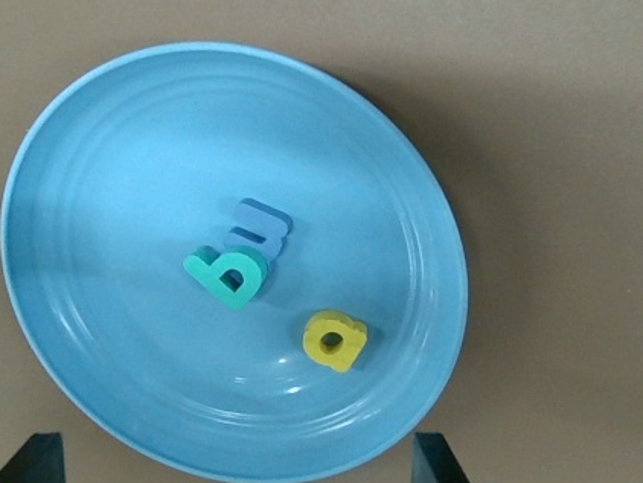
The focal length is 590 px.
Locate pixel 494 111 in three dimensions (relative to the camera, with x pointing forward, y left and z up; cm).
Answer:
(22.5, -6.5, 4.9)

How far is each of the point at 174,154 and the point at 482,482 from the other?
20.9cm

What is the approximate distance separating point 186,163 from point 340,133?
67mm

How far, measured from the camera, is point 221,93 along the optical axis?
22.5cm

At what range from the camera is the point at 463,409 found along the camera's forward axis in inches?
10.83

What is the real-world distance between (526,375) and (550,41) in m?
0.139

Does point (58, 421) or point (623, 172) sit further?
point (58, 421)

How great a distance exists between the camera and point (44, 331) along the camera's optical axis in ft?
0.869

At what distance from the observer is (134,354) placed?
0.279 m

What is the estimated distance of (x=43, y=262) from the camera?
0.848ft

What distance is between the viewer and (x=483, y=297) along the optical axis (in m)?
0.254

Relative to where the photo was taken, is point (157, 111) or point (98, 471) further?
point (98, 471)

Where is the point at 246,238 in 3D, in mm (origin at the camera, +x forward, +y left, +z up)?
(245, 32, 1)

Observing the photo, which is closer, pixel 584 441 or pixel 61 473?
pixel 61 473

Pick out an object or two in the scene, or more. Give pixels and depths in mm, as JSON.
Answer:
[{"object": "blue plate", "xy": [92, 218], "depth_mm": 257}]

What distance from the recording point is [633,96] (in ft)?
0.712

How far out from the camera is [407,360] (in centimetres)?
25.2

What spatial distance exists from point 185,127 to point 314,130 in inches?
2.11
